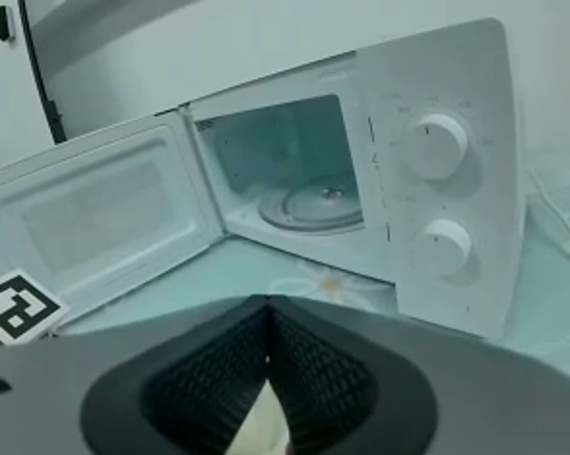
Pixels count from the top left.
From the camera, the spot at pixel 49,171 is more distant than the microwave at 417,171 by 5.9 inches.
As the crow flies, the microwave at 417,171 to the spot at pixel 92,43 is 48.1 inches.
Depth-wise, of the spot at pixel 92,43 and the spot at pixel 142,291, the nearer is the spot at pixel 142,291.
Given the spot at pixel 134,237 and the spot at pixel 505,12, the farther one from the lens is the spot at pixel 505,12.
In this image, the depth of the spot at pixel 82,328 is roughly 15.5 inches.
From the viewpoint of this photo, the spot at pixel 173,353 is 3.0 inches away.
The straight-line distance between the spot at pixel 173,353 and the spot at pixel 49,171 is 15.7 inches.
